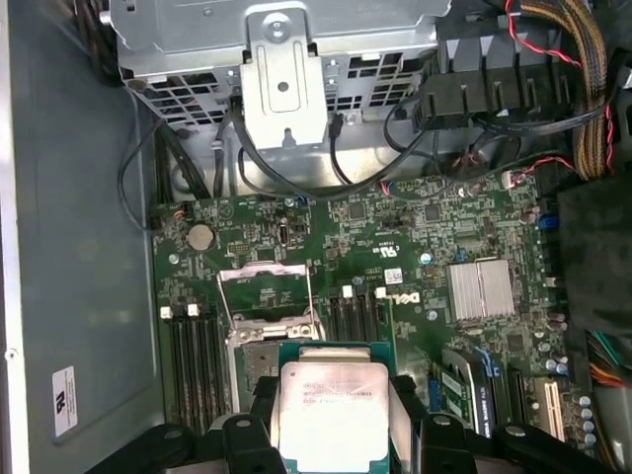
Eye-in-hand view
Q: If this photo were rotated 360 degrees, which side would the heatsink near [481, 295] be on, right or left?
A: Right.
Q: Which side of the image centre is crowded by the heatsink, right or left?
A: Right.
